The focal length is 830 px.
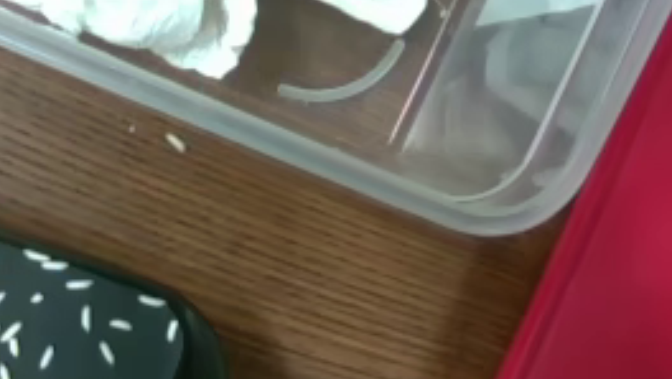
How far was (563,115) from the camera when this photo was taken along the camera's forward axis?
0.490 ft

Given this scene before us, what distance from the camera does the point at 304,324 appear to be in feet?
0.783

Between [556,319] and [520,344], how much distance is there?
1.4 cm

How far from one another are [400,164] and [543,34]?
0.075 m

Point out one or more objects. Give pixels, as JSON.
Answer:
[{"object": "clear tub", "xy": [609, 16]}]

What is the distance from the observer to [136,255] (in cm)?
23.0

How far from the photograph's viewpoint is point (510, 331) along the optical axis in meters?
0.250

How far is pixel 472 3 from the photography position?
0.777ft

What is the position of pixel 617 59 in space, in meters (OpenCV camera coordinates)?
(0.050, -0.023, 0.145)

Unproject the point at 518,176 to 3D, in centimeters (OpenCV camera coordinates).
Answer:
(3.3, -0.2, 15.0)

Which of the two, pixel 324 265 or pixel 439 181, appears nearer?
pixel 439 181

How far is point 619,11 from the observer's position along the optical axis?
5.86 inches

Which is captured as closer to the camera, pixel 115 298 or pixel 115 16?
pixel 115 16

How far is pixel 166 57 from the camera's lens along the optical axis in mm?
217

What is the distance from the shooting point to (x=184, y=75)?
8.95 inches

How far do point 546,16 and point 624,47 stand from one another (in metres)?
0.034

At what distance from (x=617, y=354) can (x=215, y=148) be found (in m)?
0.139

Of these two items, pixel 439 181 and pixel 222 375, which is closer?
pixel 439 181
